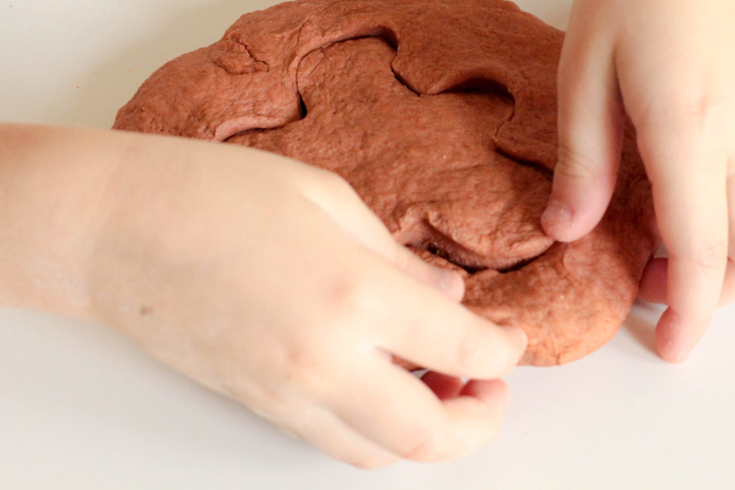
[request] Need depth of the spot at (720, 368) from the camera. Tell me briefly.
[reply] The camera depth at the spot at (720, 368) is 34.9 cm.
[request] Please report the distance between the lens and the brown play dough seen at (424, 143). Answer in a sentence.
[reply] From the lens, the brown play dough seen at (424, 143) is about 35.8 cm away.
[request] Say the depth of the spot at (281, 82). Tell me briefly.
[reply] The spot at (281, 82) sits 37.9 cm from the camera.
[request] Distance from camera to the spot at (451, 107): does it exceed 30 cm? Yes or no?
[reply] yes
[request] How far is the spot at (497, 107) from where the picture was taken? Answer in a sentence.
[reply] Relative to the camera, the spot at (497, 107) sits at a depth of 37.3 cm.
